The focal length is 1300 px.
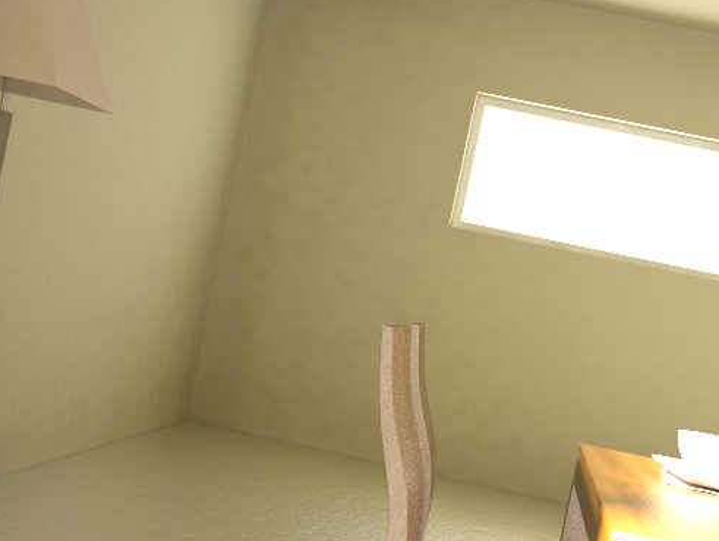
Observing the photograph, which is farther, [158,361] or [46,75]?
[158,361]

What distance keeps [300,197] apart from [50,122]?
10.2ft

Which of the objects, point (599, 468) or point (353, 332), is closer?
point (599, 468)

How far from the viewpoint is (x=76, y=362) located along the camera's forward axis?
19.7 feet

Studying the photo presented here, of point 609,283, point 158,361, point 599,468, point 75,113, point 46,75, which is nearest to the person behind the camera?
point 599,468

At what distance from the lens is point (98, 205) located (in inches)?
232

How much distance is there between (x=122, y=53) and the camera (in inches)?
230

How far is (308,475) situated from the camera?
7009mm

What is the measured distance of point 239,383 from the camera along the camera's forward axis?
820cm

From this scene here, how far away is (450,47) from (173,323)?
94.8 inches

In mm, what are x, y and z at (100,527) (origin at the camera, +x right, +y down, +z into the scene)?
(-957, 949, 4815)

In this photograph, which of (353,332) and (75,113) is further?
(353,332)

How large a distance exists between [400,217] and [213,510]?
303 centimetres

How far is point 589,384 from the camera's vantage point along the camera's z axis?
7.91m

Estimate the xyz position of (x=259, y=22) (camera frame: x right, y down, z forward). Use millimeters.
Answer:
(-597, -1493, 8068)

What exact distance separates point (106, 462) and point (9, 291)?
4.49ft

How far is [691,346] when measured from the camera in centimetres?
784

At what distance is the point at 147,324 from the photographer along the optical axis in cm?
698

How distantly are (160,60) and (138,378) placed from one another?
1721 millimetres

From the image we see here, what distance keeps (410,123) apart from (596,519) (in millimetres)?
5923

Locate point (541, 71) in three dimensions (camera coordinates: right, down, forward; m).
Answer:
(1.12, -1.22, 8.02)

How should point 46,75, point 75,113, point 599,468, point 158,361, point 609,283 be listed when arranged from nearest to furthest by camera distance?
point 599,468 < point 46,75 < point 75,113 < point 158,361 < point 609,283

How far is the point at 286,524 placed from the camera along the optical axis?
5553mm
